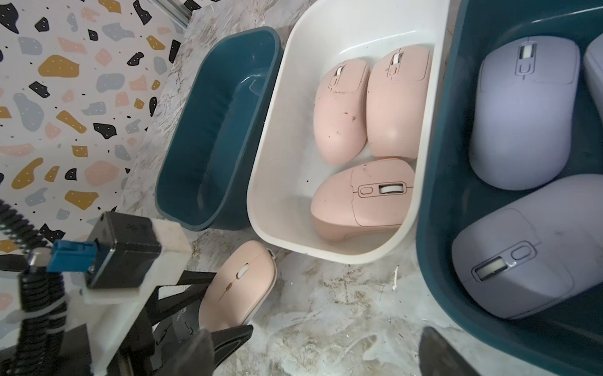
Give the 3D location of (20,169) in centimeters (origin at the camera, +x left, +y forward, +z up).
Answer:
(53.8, 53.9, 3.2)

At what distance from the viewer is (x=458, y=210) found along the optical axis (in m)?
0.20

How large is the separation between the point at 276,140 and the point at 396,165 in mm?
124

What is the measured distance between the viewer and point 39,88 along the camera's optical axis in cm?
54.1

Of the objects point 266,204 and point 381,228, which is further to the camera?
point 266,204

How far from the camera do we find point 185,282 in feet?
0.82

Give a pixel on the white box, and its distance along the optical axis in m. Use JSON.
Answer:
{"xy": [267, 187], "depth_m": 0.267}

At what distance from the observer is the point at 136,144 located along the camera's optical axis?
67.2 cm

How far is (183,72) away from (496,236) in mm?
632

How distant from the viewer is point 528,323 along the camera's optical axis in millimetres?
157

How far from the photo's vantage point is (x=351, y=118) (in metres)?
0.25

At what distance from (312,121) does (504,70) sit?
0.18 meters

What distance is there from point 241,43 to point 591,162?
388 millimetres

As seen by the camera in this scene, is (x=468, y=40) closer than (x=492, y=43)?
Yes

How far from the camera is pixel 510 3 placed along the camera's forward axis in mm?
194

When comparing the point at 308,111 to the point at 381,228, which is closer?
the point at 381,228

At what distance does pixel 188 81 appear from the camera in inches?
22.32

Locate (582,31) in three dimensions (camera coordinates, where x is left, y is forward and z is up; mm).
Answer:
(-208, 184, 108)
